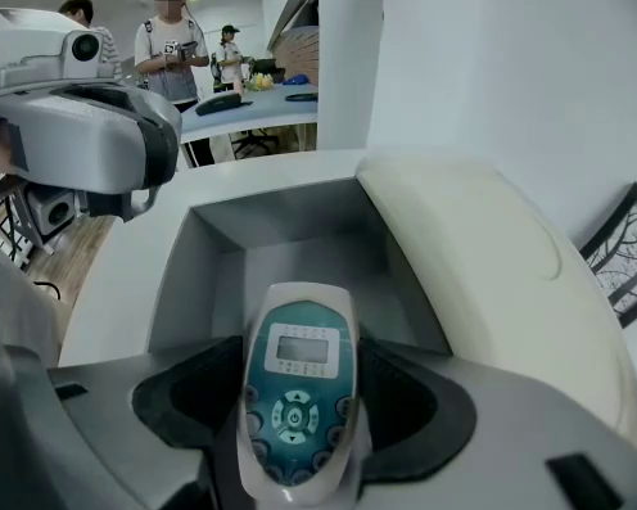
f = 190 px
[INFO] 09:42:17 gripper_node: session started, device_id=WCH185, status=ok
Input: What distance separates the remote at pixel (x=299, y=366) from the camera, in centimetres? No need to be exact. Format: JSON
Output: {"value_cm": 8}
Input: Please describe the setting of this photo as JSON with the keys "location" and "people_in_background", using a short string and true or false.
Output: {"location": "indoor room", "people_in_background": true}
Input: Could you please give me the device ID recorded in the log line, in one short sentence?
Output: The device ID is WCH185.
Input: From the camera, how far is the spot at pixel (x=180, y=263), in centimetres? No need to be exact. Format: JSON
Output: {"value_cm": 10}
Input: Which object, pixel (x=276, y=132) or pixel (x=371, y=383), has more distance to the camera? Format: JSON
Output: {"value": "pixel (x=276, y=132)"}
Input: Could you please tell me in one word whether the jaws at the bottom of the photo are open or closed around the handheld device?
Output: Closed
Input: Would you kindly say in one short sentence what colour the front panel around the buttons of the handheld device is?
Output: The front panel is teal.
